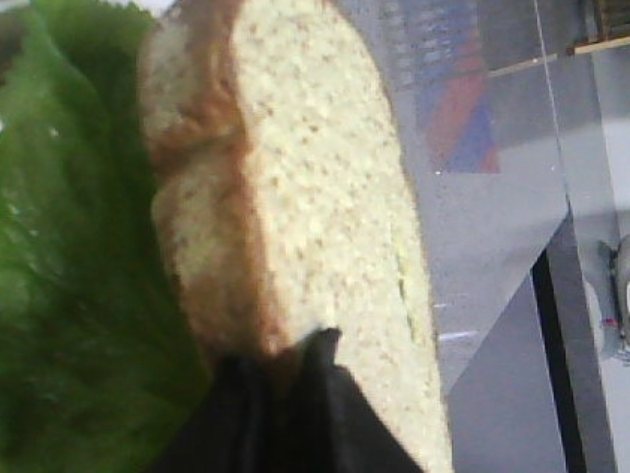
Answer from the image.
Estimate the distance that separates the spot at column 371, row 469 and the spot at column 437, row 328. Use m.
0.352 meters.
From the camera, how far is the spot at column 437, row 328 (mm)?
430 millimeters.
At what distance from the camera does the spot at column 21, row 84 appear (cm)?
13.4 centimeters.
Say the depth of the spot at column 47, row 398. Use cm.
13.6 centimeters.
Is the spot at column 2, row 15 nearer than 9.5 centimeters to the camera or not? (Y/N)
N.
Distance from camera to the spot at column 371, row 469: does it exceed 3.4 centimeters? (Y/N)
Y.
